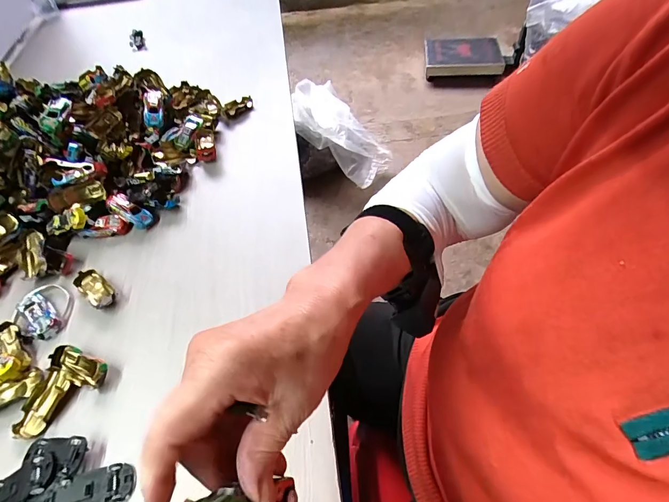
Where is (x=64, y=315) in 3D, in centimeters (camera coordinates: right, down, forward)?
(-30.7, 7.4, 41.6)

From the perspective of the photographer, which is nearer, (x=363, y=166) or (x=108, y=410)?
(x=108, y=410)

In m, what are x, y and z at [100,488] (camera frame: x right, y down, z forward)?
(-0.197, 0.200, 0.308)

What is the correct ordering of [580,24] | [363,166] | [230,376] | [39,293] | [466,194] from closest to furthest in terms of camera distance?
[230,376], [580,24], [466,194], [39,293], [363,166]

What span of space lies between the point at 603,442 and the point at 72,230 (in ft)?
1.837

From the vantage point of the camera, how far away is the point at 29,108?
487mm

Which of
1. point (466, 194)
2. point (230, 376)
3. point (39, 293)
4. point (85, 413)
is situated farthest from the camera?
point (39, 293)

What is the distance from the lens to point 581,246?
19.4cm

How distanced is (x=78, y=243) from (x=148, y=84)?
28.2 centimetres

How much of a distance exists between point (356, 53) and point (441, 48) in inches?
17.34

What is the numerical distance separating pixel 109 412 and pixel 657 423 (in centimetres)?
41.7

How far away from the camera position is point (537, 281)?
0.212 meters

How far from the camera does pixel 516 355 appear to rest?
0.716 ft

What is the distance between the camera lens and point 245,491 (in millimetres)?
176

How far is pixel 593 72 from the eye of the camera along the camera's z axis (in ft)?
0.643

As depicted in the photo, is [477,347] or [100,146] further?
[100,146]

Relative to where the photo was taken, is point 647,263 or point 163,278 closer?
point 647,263

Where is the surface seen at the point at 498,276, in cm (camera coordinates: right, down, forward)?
(10.9, 1.7, 24.2)

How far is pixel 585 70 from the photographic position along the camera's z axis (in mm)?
200

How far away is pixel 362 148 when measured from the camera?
1.394 metres

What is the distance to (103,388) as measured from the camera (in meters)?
0.365

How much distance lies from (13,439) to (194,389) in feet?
1.012

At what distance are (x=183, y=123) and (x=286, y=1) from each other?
202.2 centimetres
